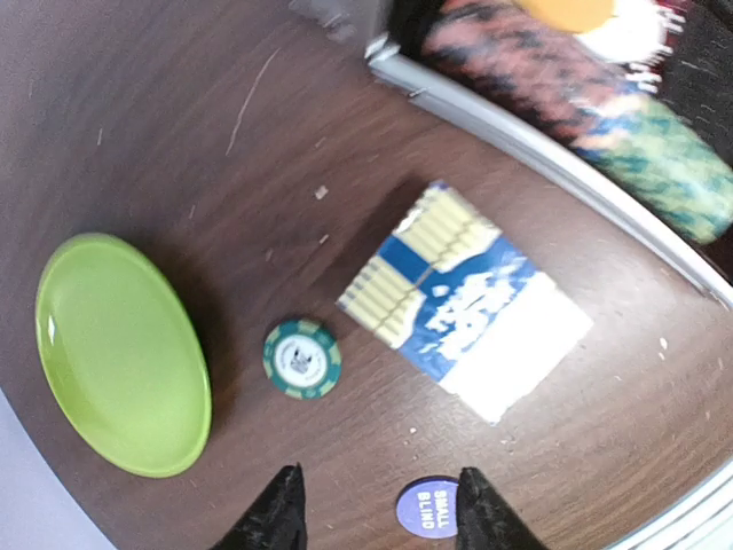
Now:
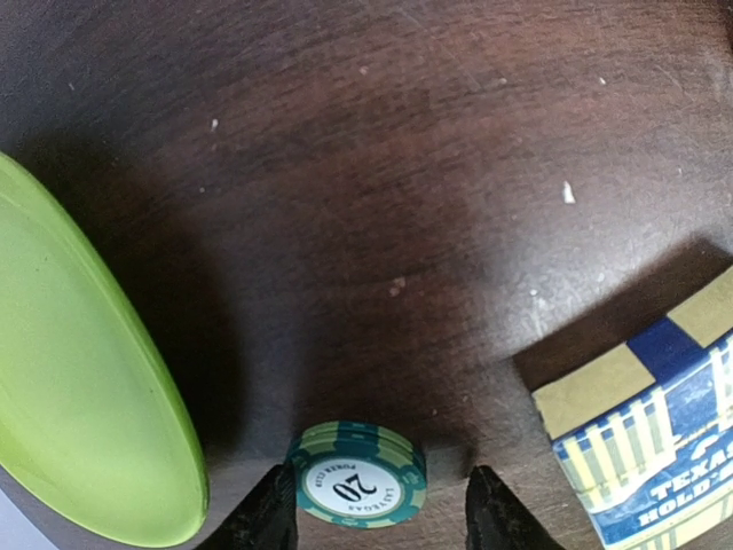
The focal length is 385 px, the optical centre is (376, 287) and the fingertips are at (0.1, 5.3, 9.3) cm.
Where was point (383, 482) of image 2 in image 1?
[312, 349]
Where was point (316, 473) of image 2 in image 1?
[279, 357]
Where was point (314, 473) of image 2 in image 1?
[278, 358]
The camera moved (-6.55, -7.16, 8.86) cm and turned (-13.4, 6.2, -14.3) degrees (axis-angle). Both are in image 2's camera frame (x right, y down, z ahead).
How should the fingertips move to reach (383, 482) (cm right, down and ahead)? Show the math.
Match in image 1: (312, 349)
Lens distortion: noticeable, but triangulation still works here
Without the rotation = (312, 349) rotated by (13.4, -6.2, 14.3) degrees = (267, 236)
Shift in y = 236 − 482 = -246 px
Pixels from centre = 236 − 287 = -51 px
Depth = (focal length × move down − pixels from centre × move ahead) / shift = (385 × (-7.16) − (-51) × 8.86) / (-246) = (-2756.6 − (-451.86)) / (-246) = -2304.74 / (-246) = 9.4 cm
Right of the camera ≈ 0.2 cm
Down from the camera ≈ 5.2 cm
From the fingertips = (right, down, depth) − fingertips = (0.2, 5.2, 9.4) − (0.1, 5.3, 9.3) = (0.1, -0.1, 0.1) cm
Between the fingers? yes
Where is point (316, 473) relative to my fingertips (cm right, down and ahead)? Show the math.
Match in image 1: (279, 357)
Lens distortion: noticeable, but triangulation still works here
Without the rotation = (279, 357) rotated by (13.4, -6.2, 14.3) degrees = (231, 236)
Shift in y = 236 − 473 = -237 px
Pixels from centre = 236 − 287 = -51 px
Depth = (focal length × move down − pixels from centre × move ahead) / shift = (385 × (-7.16) − (-51) × 8.86) / (-237) = (-2756.6 − (-451.86)) / (-237) = -2304.74 / (-237) = 9.7 cm
Right of the camera ≈ -1.7 cm
Down from the camera ≈ 5.2 cm
From the fingertips = (right, down, depth) − fingertips = (-1.7, 5.2, 9.7) − (0.1, 5.3, 9.3) = (-1.8, -0.1, 0.4) cm
Between the fingers? yes
